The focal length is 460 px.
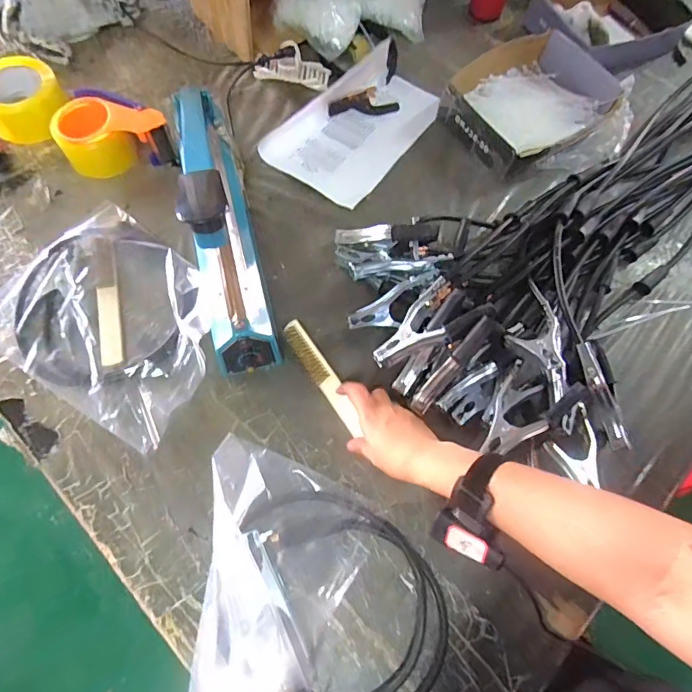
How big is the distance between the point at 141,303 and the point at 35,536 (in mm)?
959

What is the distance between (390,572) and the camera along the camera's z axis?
1.651 feet

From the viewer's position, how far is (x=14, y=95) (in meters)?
0.688

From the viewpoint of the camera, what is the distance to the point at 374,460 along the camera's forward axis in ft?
1.626

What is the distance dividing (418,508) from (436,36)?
32.83 inches

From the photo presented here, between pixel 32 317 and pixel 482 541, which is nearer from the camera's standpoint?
pixel 482 541

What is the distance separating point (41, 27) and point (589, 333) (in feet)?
3.215

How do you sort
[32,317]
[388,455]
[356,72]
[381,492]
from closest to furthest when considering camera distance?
[388,455] < [381,492] < [32,317] < [356,72]

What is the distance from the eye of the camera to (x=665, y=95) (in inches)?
32.75

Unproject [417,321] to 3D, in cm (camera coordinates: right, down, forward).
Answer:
(8.8, -3.0, 56.6)

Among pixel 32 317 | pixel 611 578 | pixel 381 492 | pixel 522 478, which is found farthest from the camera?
pixel 32 317

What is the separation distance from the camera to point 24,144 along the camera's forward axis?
0.716m

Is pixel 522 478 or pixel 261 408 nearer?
pixel 522 478

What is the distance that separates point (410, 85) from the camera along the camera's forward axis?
79.3 centimetres

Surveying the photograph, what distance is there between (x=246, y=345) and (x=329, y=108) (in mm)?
461

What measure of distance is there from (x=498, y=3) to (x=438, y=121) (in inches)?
12.79

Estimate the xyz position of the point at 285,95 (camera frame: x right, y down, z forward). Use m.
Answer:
(-0.102, -0.422, 0.778)

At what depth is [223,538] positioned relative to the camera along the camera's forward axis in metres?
0.477

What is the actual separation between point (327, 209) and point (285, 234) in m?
0.075

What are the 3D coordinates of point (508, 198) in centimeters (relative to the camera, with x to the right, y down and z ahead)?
(24.5, -22.2, 69.6)

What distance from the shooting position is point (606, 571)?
0.321m

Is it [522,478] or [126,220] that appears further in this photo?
[126,220]

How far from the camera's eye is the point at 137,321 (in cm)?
59.6
